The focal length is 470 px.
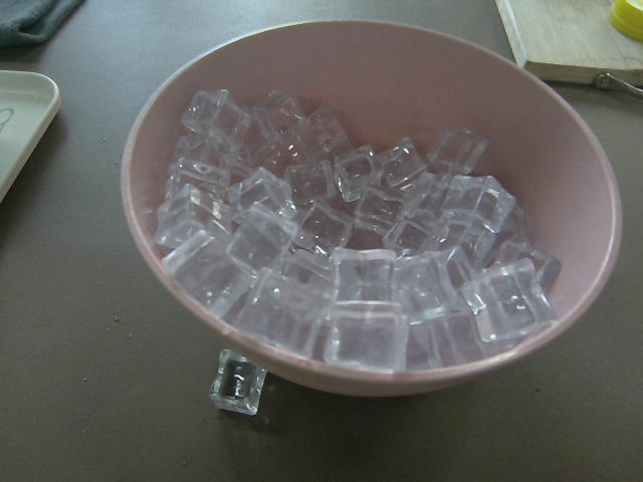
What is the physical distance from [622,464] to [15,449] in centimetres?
28.0

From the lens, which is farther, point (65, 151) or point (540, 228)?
point (65, 151)

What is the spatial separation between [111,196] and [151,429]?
0.154 meters

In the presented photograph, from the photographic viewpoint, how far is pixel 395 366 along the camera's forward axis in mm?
148

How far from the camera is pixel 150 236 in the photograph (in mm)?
168

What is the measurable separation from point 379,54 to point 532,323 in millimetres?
170

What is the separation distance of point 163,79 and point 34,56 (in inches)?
4.49

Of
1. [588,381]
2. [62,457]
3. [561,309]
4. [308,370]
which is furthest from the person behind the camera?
[588,381]

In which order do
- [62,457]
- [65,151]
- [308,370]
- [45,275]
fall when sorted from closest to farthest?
[308,370]
[62,457]
[45,275]
[65,151]

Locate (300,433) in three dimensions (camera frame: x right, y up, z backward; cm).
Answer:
(-1.0, -8.9, -22.0)

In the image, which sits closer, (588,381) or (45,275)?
(588,381)

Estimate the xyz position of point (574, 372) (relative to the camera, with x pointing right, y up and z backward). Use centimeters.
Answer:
(13.2, -6.7, -24.4)

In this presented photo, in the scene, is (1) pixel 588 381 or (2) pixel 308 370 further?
(1) pixel 588 381

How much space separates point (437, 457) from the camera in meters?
0.216

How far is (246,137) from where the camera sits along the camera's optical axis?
9.49 inches

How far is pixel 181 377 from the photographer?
234 mm

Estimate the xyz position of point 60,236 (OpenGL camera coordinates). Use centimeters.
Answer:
(-15.7, 0.4, -28.1)

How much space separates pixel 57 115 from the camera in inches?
13.51

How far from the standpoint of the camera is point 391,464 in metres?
0.214

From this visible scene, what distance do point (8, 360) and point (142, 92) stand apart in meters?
0.219

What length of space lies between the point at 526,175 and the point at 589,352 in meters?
0.102

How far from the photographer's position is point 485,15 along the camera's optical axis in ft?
1.484

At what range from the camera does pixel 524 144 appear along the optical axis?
0.786ft
